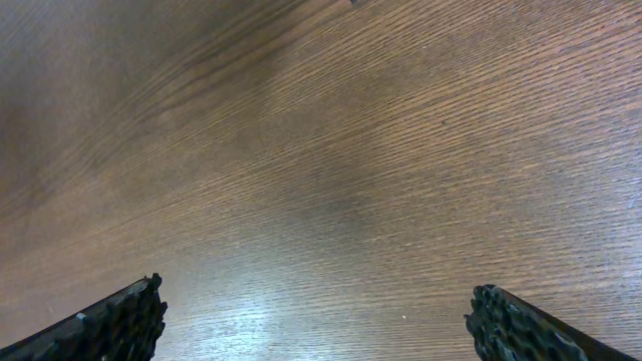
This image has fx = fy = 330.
Estimate, in the real 3D scene, the distance from point 41,231 to point 436,224.
A) 441 millimeters
B) 850 millimeters

A

Estimate, in the real 3D scene, the distance from point 567,86 to point 403,32.
A) 45 millimeters
B) 152 millimeters
C) 82 millimeters

C

Estimate, in the real 3D scene, the distance from point 609,240 to point 446,346.
A) 56 millimeters
B) 96 millimeters

B

